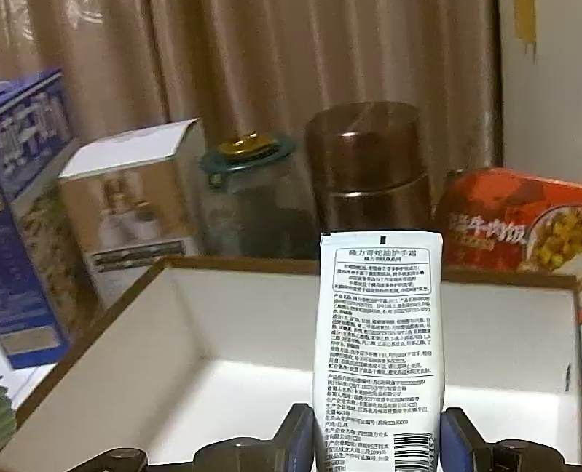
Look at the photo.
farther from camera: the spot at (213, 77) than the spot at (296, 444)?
yes
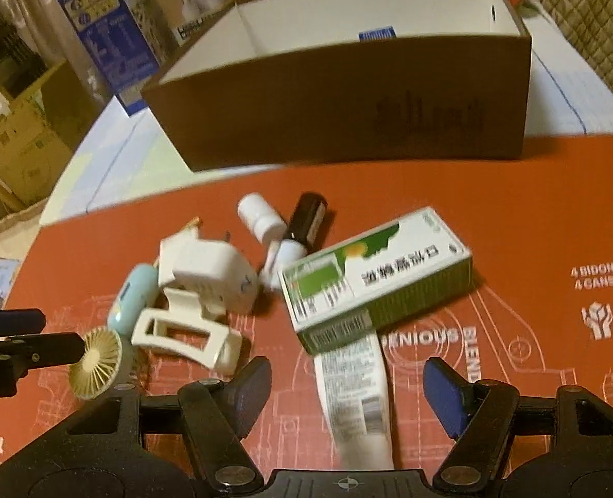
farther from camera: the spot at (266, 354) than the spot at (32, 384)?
no
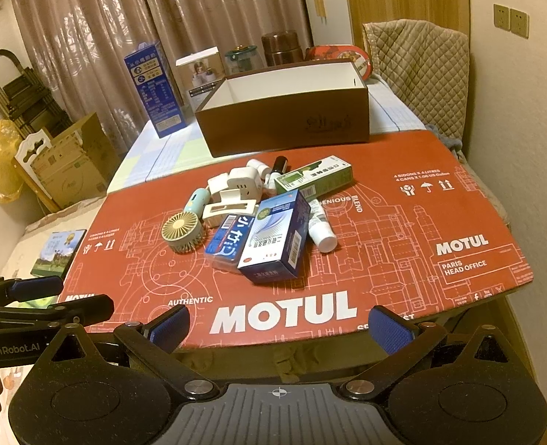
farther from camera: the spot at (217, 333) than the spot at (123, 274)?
no
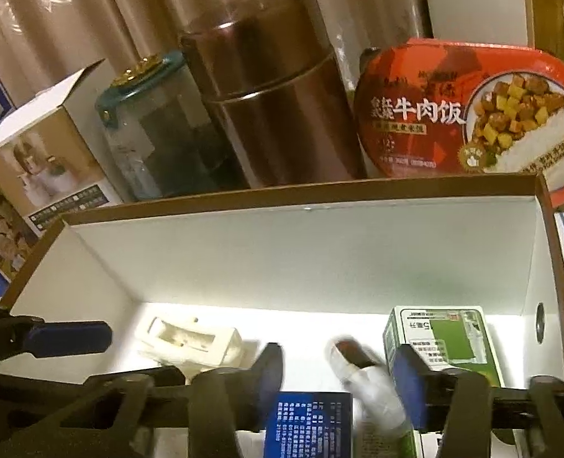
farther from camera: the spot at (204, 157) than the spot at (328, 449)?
yes
